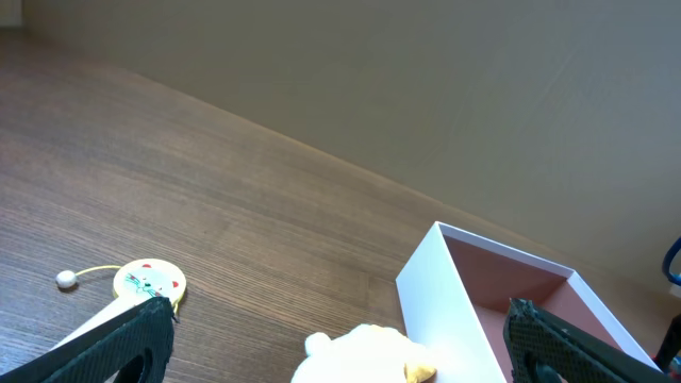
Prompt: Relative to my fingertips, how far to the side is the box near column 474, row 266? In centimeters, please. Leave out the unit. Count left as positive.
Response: -15

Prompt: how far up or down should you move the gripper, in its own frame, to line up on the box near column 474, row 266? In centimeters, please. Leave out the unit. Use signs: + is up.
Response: -17

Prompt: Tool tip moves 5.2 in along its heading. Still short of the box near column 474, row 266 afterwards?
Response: Yep.

